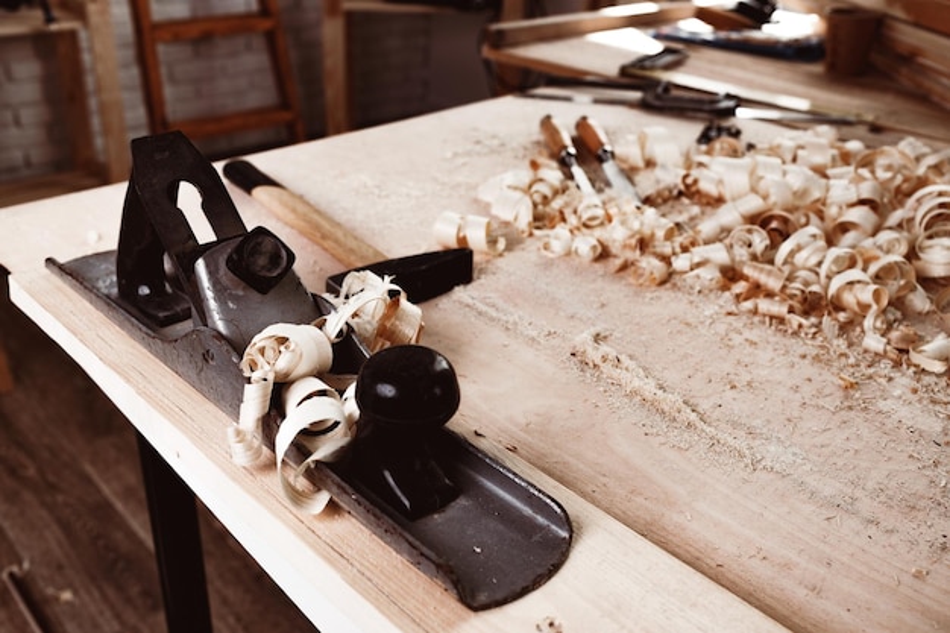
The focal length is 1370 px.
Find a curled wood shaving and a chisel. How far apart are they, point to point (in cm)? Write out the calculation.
Curled wood shaving: at (472, 231), depth ~ 119.9 cm
Chisel: at (604, 155), depth ~ 137.0 cm
Difference across the image ~ 15.8 cm
Depth difference = 137.0 - 119.9 = 17.1 cm
Distance = sqrt(difference across the image**2 + depth difference**2) = sqrt(15.8**2 + 17.1**2) = 23.3 cm
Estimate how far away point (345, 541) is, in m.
0.89
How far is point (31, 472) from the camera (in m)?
1.77
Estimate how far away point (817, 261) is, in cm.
117.3
